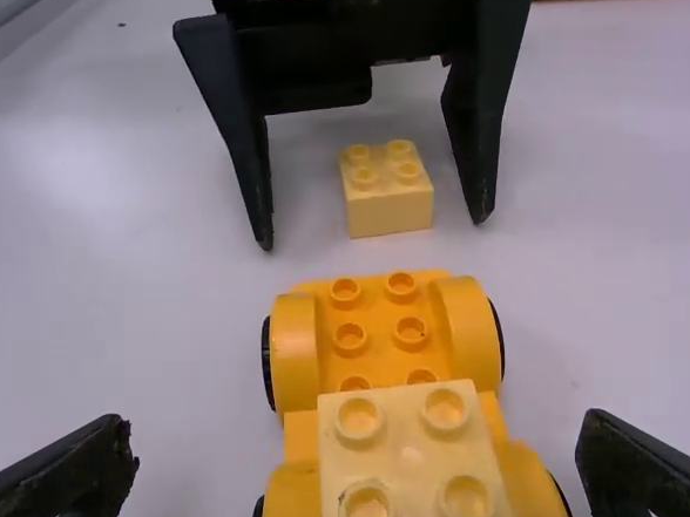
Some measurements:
Does point (x=644, y=374) or point (x=461, y=433) sit farther from the camera?
(A) point (x=644, y=374)
(B) point (x=461, y=433)
=> A
Estimate the camera's range to the studs at (x=465, y=498).
(A) 16 centimetres
(B) 69 centimetres
(C) 7 centimetres
(D) 33 centimetres
=> C
Identify the one closer to the camera: point (x=170, y=177) or point (x=683, y=480).
(A) point (x=683, y=480)
(B) point (x=170, y=177)
=> A
From the camera, how far is point (x=59, y=274)?
(A) 18 centimetres
(B) 36 centimetres
(C) 146 centimetres
(D) 73 centimetres
=> A
